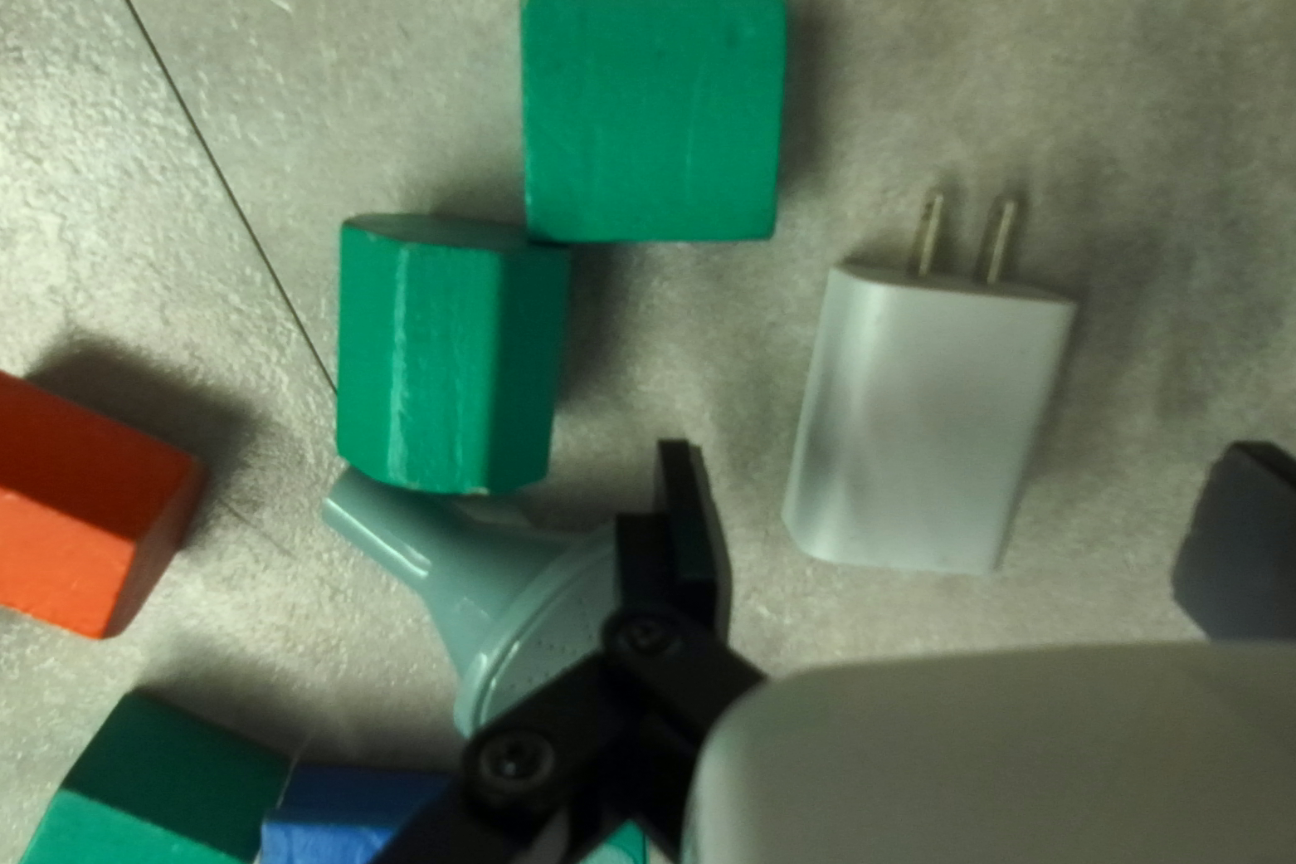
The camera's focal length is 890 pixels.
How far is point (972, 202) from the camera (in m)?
0.169
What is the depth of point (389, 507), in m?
0.168
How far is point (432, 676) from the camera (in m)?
0.201
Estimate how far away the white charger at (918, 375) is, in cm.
15.5
